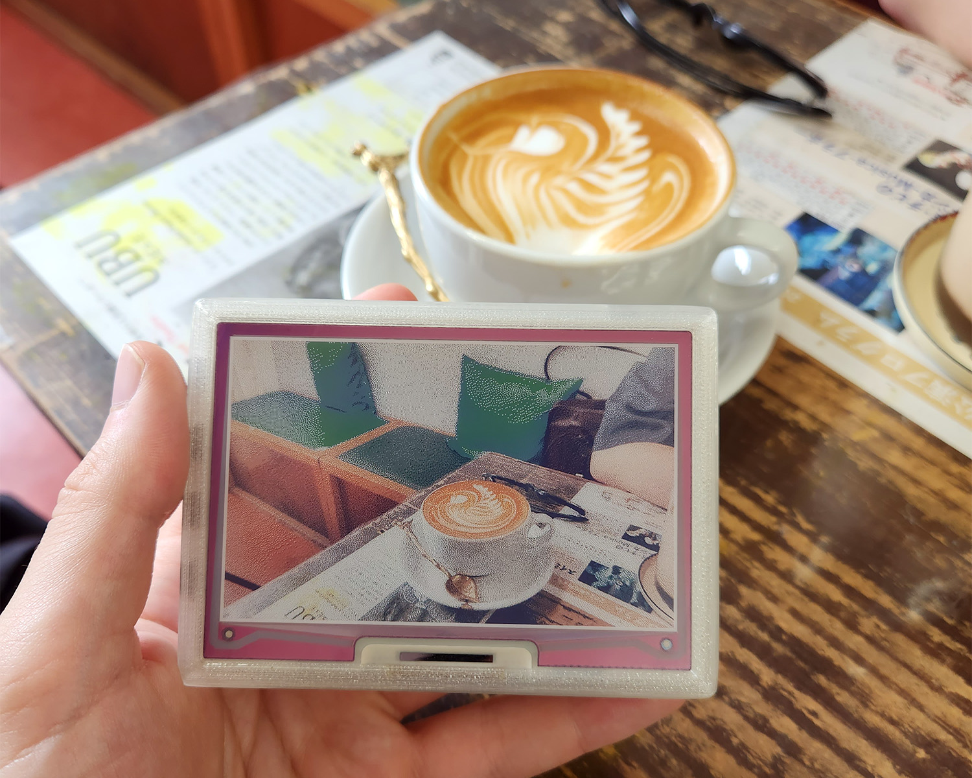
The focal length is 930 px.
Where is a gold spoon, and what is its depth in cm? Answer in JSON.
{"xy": [398, 213], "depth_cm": 31.3}
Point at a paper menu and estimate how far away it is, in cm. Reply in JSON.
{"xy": [236, 200], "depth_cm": 34.5}
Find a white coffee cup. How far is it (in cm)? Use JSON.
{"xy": [604, 273], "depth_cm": 26.0}
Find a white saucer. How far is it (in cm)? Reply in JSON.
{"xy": [388, 266], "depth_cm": 31.3}
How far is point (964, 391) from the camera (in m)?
0.287
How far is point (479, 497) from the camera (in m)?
0.219
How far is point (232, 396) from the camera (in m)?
0.220
